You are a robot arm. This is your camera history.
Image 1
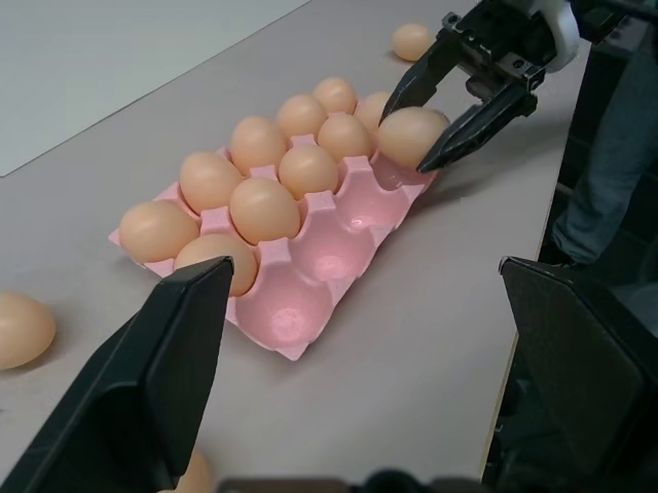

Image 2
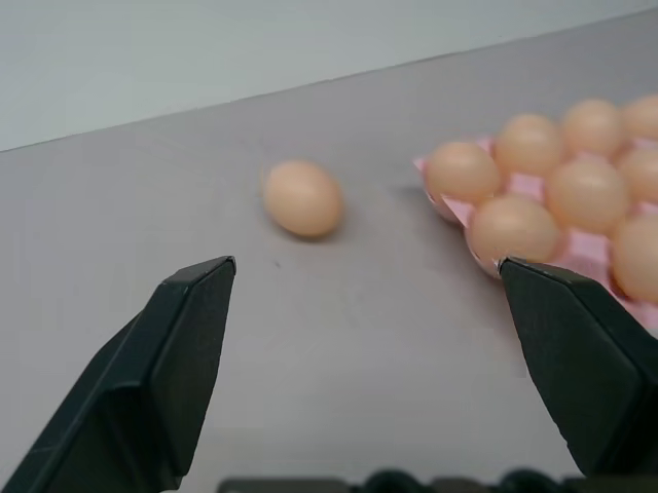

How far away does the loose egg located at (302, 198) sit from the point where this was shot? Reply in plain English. 0.208 m or so.
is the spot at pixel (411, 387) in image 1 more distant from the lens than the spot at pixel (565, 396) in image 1 Yes
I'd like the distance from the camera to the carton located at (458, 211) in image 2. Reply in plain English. Around 0.209 m.
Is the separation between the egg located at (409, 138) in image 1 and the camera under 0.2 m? No
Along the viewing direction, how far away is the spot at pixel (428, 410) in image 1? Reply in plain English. Roughly 0.197 m from the viewpoint.
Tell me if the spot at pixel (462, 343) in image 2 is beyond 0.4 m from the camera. No
